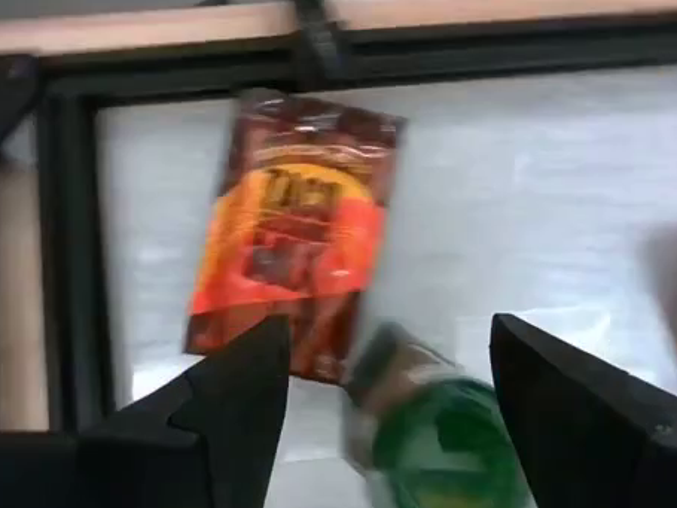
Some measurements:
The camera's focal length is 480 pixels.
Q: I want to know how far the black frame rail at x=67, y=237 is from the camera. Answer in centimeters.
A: 22 centimeters
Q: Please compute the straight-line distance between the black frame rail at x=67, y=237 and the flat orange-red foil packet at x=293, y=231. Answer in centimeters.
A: 10 centimeters
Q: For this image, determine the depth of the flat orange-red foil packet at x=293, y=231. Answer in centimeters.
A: 21 centimeters
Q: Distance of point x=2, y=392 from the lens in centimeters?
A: 22 centimeters
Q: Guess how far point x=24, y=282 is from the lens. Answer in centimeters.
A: 22 centimeters
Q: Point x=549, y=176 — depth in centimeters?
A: 22 centimeters
